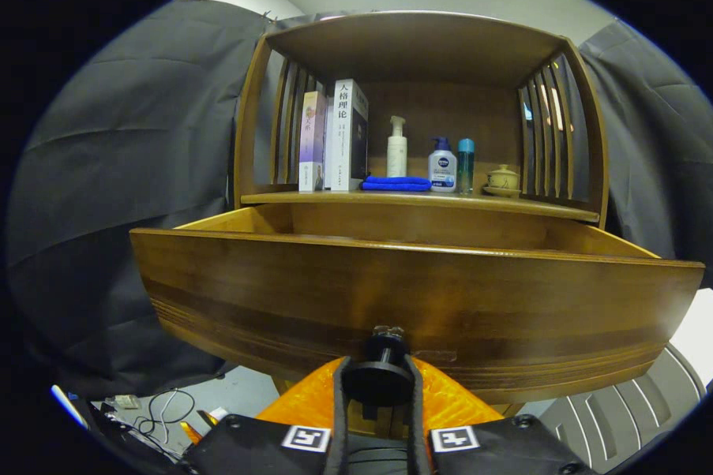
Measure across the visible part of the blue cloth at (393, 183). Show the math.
Actual span ≈ 13.3 cm
Opposite edges: (362, 183), (430, 184)
Span in the image = √((430 − 362)² + (184 − 183)²) = 68 px
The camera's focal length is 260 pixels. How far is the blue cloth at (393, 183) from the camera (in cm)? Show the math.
Distance = focal length × actual span / span in the image = 260 × 13.3 / 68 = 50.9 cm
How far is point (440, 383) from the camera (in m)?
0.107
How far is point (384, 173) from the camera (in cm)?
61.7
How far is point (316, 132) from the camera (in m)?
0.423
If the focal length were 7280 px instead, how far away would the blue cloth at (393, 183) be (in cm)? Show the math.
Distance = focal length × actual span / span in the image = 7280 × 13.3 / 68 = 1423.9 cm
